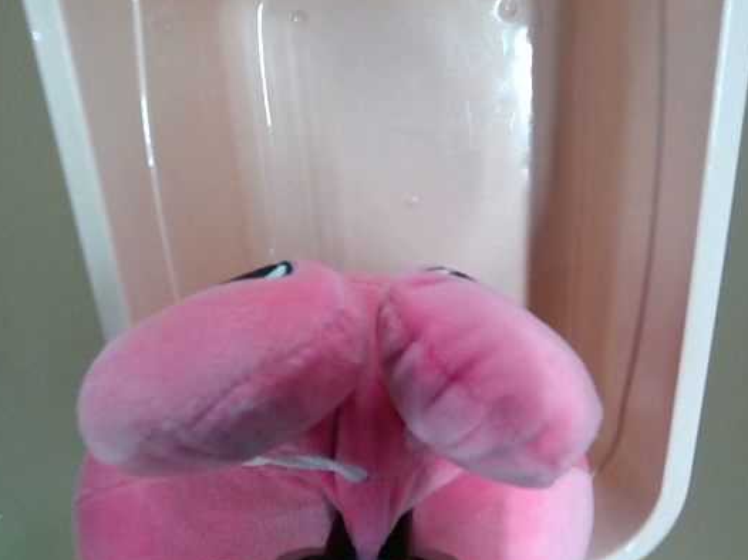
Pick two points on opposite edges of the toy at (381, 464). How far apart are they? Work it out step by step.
Actual size ≈ 12.8 cm
Endpoints: (88, 449), (587, 475)
Apparent size = √((587 − 88)² + (475 − 449)²) = 500 px
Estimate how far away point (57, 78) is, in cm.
20.1
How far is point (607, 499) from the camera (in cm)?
26.6
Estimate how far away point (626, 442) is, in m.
0.268
